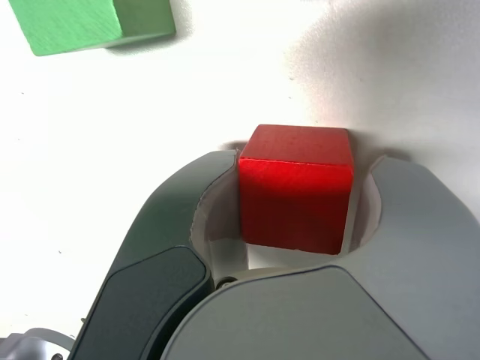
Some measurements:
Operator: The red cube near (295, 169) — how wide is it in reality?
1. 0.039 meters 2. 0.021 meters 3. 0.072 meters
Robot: 1
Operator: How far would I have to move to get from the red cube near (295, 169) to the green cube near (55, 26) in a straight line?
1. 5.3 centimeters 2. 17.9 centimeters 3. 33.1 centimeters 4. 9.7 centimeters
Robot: 4
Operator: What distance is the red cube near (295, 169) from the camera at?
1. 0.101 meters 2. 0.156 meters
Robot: 1
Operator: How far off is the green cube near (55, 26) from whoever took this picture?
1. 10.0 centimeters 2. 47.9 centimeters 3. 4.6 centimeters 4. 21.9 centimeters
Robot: 1
